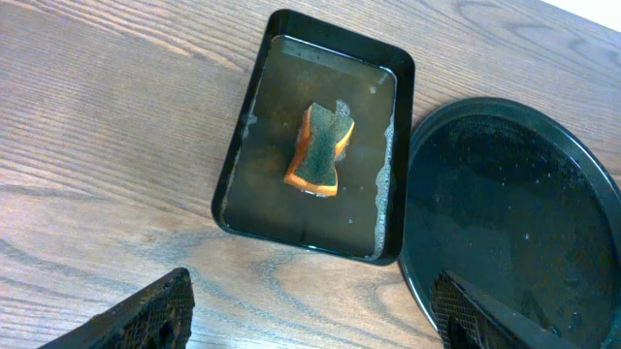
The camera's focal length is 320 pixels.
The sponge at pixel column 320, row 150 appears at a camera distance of 32.9 cm.
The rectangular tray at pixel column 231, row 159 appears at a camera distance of 31.5 cm.
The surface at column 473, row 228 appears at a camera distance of 37.8 cm.
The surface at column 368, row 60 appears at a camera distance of 40.6 cm.
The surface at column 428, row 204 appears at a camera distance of 37.2 cm.
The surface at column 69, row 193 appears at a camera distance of 28.3 cm.
